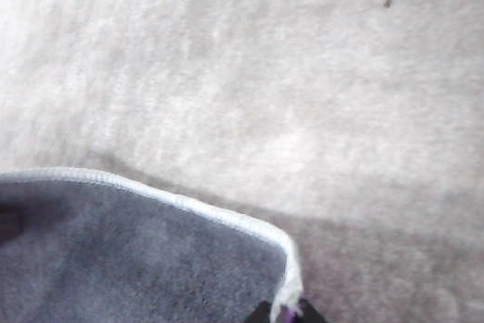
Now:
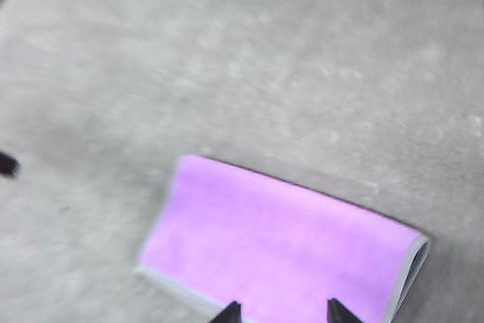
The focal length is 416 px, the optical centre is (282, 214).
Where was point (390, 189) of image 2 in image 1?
out of view
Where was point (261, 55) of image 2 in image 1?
[66, 160]
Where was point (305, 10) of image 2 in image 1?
[110, 64]
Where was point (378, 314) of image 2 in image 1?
out of view
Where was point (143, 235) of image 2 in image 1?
out of view
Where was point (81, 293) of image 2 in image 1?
out of view
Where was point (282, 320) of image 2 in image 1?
out of view
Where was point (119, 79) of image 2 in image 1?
out of view
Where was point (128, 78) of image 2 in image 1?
out of view
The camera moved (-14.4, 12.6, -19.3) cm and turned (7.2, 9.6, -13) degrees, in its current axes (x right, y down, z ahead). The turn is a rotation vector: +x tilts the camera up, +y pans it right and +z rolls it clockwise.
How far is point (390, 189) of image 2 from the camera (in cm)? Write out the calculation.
Same point in image 1: out of view, so can't triangulate
Estimated depth ≈ 31.8 cm
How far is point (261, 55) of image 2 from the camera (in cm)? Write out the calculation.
Same point in image 1: (66, 160)
Lens distortion: small
Corrected for the turn = (66, 160) rotated by (-7.2, -9.6, 13) degrees = (-12, 150)
Shift in x = -12 − 261 = -273 px
Pixels from centre = -12 − 282 = -294 px
Depth = (focal length × move right − pixels from centre × move ahead) ÷ shift = (416 × (-14.4) − (-294) × (-19.3)) ÷ (-273) = (-5990.4 − 5674.2) ÷ (-273) = -11664.6 ÷ (-273) = 42.7 cm
